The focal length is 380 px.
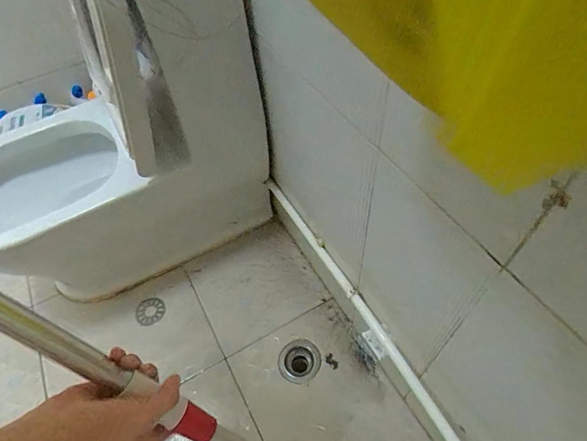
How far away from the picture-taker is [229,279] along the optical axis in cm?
105.8

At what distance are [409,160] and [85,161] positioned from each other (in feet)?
2.740

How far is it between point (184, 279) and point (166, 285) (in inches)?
2.04

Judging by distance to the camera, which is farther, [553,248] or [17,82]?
[17,82]

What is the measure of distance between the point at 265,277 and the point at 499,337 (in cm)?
67.7

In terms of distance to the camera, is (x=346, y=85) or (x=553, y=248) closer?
(x=553, y=248)

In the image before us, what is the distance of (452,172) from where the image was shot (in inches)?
15.45

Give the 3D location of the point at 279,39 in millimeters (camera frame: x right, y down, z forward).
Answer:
(-22, -278, 589)

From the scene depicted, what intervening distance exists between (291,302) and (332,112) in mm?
597

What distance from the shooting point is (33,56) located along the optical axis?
1.165m

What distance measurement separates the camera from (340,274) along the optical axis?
84.1 cm

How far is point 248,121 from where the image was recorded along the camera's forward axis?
89.9 centimetres

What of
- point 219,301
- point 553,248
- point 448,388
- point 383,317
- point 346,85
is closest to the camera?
point 553,248

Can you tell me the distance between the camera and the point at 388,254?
605mm

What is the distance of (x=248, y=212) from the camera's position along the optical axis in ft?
3.508

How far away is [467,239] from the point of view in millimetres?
404

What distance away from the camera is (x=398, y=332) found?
71.4 cm

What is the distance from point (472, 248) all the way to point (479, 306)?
0.294 feet

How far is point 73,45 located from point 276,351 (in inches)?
42.99

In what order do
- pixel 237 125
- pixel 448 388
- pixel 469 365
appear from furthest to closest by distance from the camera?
1. pixel 237 125
2. pixel 448 388
3. pixel 469 365

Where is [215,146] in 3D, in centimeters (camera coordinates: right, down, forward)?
(-20.0, -19.0, 97.8)

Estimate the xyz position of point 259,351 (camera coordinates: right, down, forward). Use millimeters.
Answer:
(-83, 326, 952)

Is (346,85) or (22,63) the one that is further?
(22,63)
